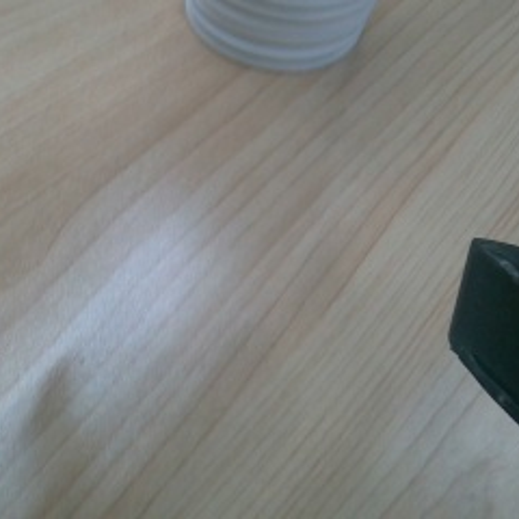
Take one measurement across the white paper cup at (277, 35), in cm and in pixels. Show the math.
True size ≈ 6.0 cm
Endpoints: (200, 35), (360, 35)
Size in the image = 360 − 200 = 160 px
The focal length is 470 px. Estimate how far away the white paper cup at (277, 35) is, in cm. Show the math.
Depth = focal length × true size / size in the image = 470 × 6.0 / 160 = 17.6 cm
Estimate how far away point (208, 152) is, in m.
0.157
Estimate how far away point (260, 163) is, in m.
0.156
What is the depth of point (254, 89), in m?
0.170
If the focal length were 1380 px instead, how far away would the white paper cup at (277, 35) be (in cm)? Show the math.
Depth = focal length × true size / size in the image = 1380 × 6.0 / 160 = 51.8 cm
